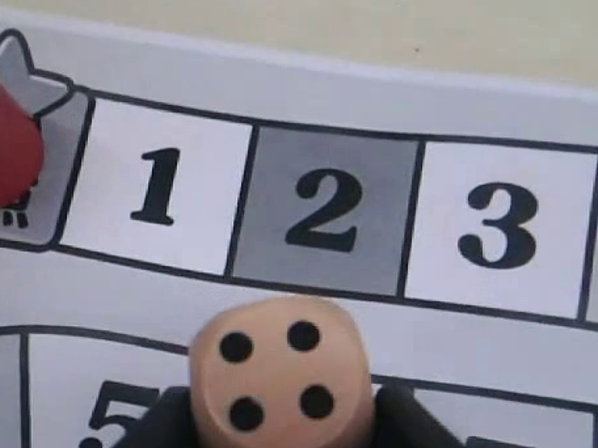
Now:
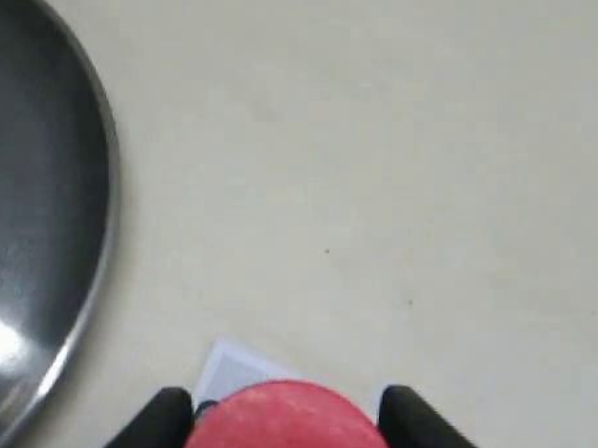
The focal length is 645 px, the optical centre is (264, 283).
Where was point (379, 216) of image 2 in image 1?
out of view
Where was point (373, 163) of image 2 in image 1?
out of view
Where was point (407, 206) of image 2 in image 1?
out of view
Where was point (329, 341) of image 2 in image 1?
out of view
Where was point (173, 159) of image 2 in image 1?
out of view
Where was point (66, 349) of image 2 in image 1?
out of view
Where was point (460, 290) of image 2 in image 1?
out of view
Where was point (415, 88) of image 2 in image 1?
out of view
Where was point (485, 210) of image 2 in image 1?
out of view
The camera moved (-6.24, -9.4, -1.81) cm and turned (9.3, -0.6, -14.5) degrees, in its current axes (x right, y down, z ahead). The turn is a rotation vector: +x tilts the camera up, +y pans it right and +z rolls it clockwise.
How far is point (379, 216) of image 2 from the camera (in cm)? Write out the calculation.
Match in image 1: out of view, so can't triangulate
Depth: about 24.3 cm
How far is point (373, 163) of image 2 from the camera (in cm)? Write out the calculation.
Match in image 1: out of view, so can't triangulate
Depth: about 25.1 cm
